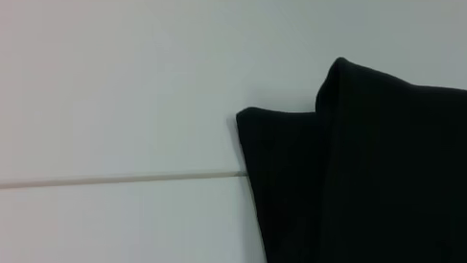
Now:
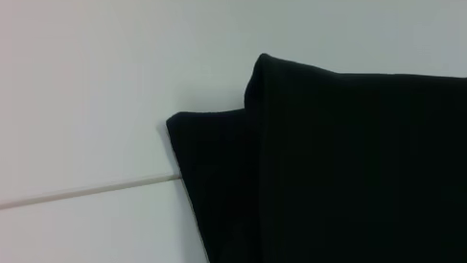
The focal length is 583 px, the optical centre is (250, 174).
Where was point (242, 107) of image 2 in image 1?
[312, 110]
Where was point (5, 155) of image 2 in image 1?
[77, 133]
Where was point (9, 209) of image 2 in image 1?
[76, 184]
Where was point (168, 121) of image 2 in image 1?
[238, 115]
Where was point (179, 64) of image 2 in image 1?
[251, 66]
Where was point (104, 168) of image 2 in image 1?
[170, 156]
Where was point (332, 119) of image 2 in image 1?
[404, 130]
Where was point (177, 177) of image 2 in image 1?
[243, 173]
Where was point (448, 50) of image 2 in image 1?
out of view
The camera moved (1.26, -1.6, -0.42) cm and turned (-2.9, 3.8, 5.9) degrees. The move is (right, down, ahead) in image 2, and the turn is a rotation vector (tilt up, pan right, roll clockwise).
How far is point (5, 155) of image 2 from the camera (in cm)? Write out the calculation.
Same point in image 1: (77, 133)
Lens distortion: small
With the camera's turn undone = (77, 133) rotated by (2.9, -3.8, -5.9) degrees = (28, 123)
Disparity in y = 123 - 155 = -32 px
Pixels from centre = 123 - 174 = -51 px
Depth = (focal length * move down - pixels from centre * move ahead) / disparity = (583 * (-1.6) - (-51) * (-0.42)) / (-32) = (-932.8 - 21.42) / (-32) = -954.22 / (-32) = 29.8 cm
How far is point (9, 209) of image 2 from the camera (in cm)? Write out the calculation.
Same point in image 1: (76, 184)
Lens distortion: small
With the camera's turn undone = (76, 184) rotated by (2.9, -3.8, -5.9) degrees = (34, 175)
Disparity in y = 175 - 209 = -34 px
Pixels from centre = 175 - 174 = 1 px
Depth = (focal length * move down - pixels from centre * move ahead) / disparity = (583 * (-1.6) - 1 * (-0.42)) / (-34) = (-932.8 - (-0.42)) / (-34) = -932.38 / (-34) = 27.4 cm
